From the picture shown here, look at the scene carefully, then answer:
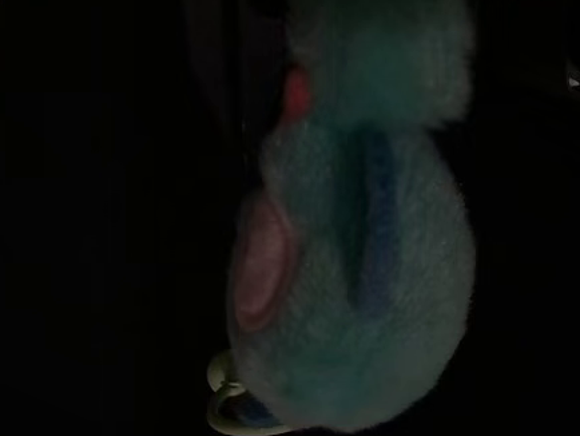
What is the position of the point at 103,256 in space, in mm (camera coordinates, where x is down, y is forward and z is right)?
(51, 689, -245)

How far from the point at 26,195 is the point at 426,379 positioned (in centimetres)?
68.7

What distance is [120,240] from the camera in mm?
688

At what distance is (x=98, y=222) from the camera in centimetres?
68.3

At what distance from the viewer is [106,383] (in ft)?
2.36

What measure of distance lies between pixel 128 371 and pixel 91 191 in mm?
252

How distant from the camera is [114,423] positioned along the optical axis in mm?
732

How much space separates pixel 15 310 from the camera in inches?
27.14

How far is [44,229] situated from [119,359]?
0.20 meters

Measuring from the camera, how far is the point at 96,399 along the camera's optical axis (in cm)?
72.2

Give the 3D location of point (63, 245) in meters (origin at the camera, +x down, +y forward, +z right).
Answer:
(0.036, 0.683, -0.296)

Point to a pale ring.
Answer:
(235, 405)

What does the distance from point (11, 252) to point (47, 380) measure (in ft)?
0.61

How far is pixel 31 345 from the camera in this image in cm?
69.9

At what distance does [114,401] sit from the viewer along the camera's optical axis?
726 millimetres
